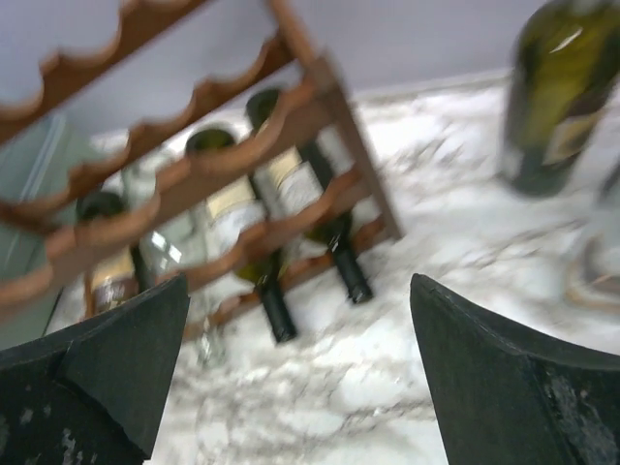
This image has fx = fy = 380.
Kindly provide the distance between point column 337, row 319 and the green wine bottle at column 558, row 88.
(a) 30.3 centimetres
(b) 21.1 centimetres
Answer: (a) 30.3 centimetres
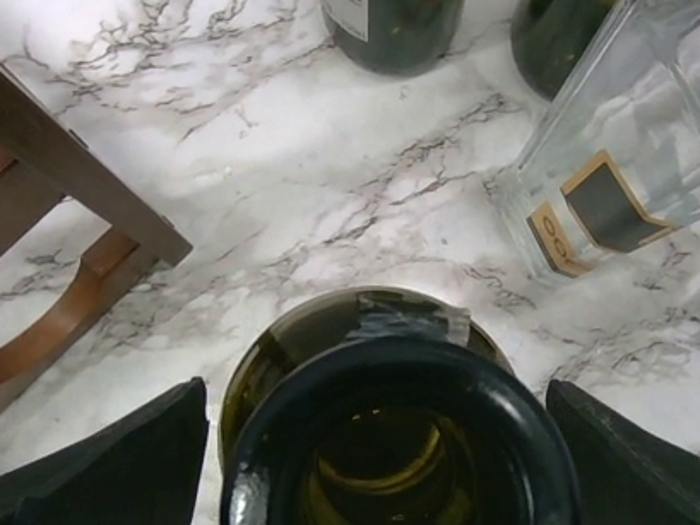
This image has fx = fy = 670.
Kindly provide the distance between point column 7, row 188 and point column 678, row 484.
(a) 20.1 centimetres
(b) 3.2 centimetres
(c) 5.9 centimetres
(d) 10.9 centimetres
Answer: (a) 20.1 centimetres
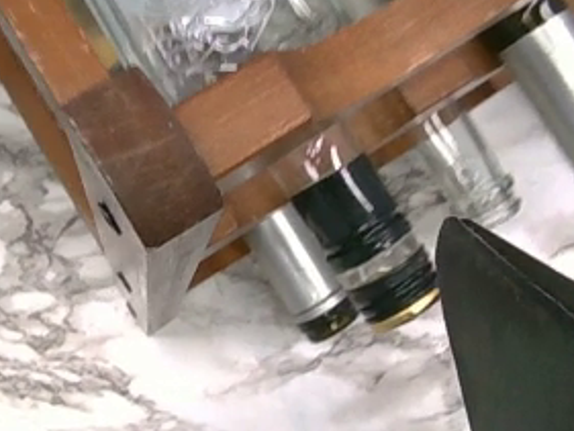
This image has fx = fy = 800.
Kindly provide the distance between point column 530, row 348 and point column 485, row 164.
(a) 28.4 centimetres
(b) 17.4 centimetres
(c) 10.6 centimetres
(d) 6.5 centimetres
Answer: (a) 28.4 centimetres
